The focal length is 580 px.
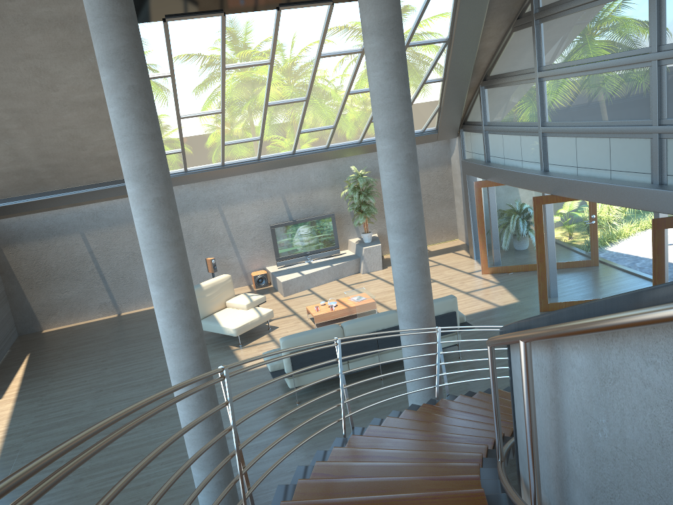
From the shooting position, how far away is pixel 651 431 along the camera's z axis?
1.46m

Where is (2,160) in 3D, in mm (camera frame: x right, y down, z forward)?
(-5633, -1556, 9823)

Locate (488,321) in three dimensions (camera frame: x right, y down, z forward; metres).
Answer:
(2.55, 1.16, 9.77)

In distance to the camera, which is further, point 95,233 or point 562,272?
point 95,233

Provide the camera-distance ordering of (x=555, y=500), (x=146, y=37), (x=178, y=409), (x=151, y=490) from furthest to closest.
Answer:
(x=146, y=37) > (x=151, y=490) > (x=178, y=409) > (x=555, y=500)

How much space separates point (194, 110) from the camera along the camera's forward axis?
9861 millimetres

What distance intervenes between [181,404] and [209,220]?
853cm

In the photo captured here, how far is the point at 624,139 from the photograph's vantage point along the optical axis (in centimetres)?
792

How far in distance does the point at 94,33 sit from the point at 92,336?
875 centimetres

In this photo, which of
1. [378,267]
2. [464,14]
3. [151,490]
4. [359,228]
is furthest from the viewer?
[359,228]

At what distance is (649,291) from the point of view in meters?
1.31

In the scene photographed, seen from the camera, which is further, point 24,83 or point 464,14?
point 464,14

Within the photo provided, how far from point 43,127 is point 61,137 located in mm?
442

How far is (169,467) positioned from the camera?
22.6 feet

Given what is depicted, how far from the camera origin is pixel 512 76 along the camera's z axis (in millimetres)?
10333

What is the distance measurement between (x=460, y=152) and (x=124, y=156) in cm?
1054

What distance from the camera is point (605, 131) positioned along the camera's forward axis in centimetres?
817

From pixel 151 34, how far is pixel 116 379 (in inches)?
216

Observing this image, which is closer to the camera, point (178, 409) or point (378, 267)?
point (178, 409)

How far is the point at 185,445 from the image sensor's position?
733 centimetres

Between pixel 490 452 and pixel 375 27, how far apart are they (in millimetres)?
3671

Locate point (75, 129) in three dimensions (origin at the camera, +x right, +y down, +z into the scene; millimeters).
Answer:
(-4270, -2014, 9527)

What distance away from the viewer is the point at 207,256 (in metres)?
13.6
